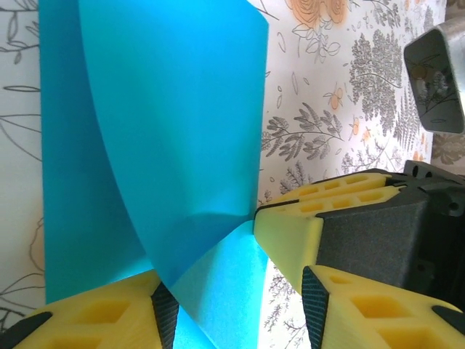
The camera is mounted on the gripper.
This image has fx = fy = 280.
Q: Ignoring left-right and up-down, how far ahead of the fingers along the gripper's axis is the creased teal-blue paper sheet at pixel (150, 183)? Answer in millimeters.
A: 13
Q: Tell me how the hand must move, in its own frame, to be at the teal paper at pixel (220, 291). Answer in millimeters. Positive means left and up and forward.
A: 8, -24, 16
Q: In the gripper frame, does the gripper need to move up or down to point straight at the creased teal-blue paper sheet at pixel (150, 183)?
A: up
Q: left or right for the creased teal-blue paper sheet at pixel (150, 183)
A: left
